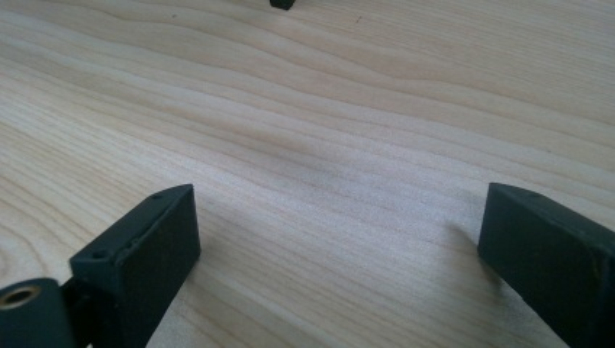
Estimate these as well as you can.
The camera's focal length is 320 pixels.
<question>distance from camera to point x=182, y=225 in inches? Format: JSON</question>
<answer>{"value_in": 3.2}</answer>
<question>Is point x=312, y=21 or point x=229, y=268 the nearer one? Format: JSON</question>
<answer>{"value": "point x=229, y=268"}</answer>
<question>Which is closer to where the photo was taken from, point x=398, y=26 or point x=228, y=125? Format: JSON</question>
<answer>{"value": "point x=228, y=125"}</answer>
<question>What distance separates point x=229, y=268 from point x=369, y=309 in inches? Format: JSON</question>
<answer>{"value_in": 2.0}</answer>
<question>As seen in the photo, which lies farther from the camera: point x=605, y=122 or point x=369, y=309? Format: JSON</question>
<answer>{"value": "point x=605, y=122"}</answer>
